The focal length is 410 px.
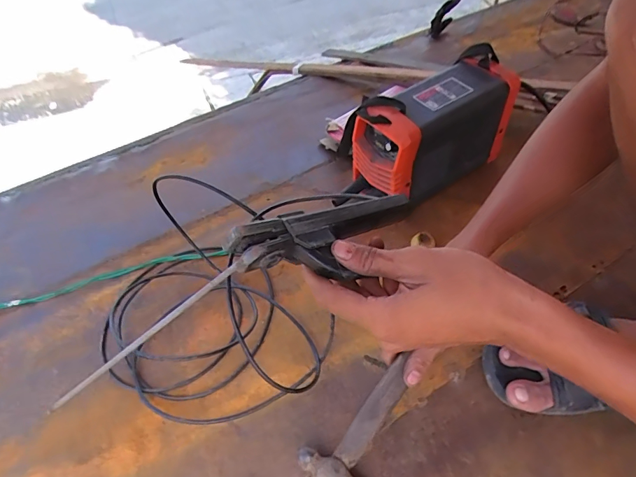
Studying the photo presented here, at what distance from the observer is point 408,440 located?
44.3cm

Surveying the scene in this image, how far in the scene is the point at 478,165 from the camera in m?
0.714

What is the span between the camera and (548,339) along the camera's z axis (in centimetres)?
23.1

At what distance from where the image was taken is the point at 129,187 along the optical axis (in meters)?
0.755

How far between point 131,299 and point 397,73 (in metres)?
0.687

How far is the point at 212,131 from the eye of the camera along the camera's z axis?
84.0cm

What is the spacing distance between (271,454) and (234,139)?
60.2 cm

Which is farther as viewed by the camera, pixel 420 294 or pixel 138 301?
pixel 138 301

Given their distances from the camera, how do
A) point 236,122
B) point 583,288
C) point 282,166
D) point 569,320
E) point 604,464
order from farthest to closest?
point 236,122, point 282,166, point 583,288, point 604,464, point 569,320

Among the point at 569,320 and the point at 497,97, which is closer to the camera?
the point at 569,320

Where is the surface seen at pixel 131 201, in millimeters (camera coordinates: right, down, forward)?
(-334, -66, 732)

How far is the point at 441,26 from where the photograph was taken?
1.086 metres

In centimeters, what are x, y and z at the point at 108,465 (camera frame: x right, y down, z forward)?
(-22.7, 24.5, 44.0)

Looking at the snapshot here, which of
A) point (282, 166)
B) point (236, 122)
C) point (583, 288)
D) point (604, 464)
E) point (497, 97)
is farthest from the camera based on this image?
point (236, 122)

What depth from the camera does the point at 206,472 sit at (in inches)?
16.89

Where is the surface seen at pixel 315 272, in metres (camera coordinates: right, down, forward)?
(-0.002, 0.024, 0.290)

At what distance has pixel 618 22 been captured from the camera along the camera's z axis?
20.1cm

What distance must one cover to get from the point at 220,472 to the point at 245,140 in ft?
1.958

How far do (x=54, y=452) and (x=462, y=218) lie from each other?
2.069ft

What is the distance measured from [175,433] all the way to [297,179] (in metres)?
0.455

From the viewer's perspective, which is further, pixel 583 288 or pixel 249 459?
pixel 583 288

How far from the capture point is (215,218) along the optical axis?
2.253 feet

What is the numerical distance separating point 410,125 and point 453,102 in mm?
92
